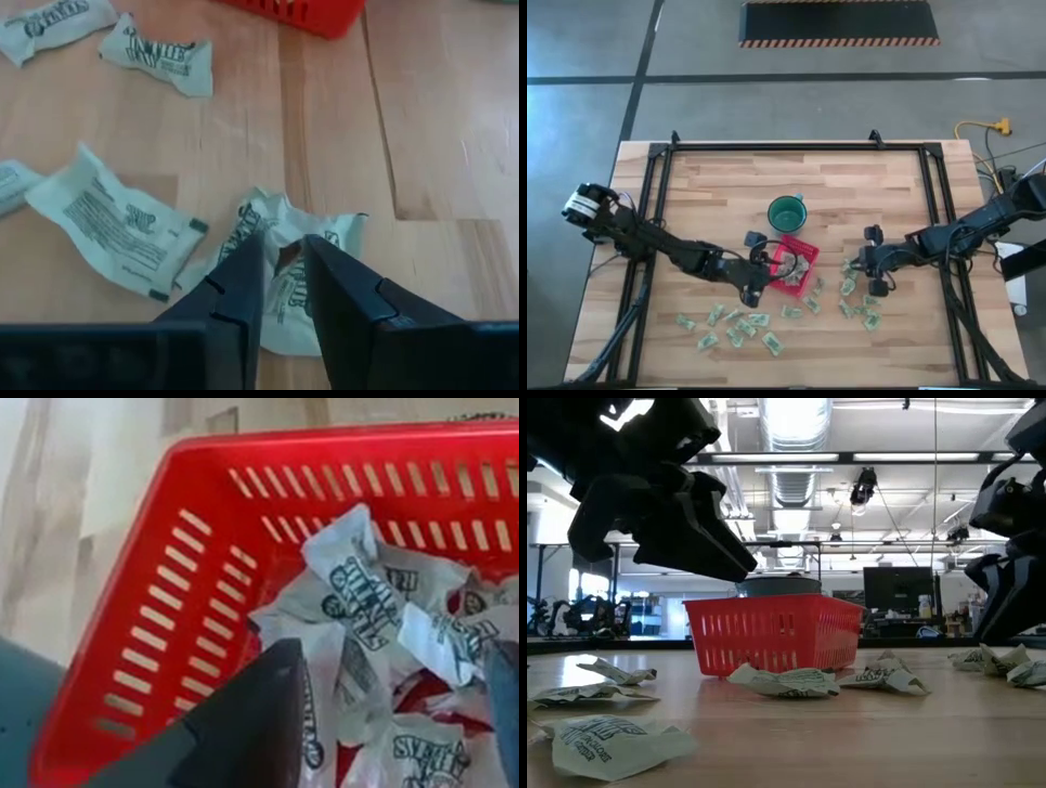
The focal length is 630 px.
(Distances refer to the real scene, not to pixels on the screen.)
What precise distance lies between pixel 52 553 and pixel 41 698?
0.439 ft

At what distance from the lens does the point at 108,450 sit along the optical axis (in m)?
0.33

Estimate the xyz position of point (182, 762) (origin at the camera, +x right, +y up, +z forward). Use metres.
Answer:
(-0.008, -0.017, 0.066)

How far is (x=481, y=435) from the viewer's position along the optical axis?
15.1 centimetres

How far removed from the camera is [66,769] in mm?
178

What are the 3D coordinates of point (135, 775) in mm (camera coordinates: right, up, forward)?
(-12, -18, 64)

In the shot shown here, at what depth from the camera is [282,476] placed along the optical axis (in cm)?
19.7

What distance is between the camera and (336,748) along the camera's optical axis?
18.5 centimetres

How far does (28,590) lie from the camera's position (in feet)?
1.01

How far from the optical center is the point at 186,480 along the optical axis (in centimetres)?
20.8

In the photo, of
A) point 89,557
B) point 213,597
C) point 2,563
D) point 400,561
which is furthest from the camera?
point 2,563

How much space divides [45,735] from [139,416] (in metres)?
0.20

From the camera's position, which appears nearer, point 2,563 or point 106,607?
point 106,607

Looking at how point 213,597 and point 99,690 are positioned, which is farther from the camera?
point 213,597

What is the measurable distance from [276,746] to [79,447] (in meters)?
0.29

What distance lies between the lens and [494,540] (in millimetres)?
181

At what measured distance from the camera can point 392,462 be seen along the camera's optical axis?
173 mm

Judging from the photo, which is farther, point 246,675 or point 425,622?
point 425,622

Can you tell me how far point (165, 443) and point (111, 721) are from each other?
0.528 ft

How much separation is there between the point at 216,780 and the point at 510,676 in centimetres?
5.0

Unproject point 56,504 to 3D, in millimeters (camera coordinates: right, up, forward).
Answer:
(-101, 45, 329)

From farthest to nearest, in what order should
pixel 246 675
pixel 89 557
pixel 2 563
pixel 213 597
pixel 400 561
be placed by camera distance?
pixel 2 563, pixel 89 557, pixel 213 597, pixel 400 561, pixel 246 675

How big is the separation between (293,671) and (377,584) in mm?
98
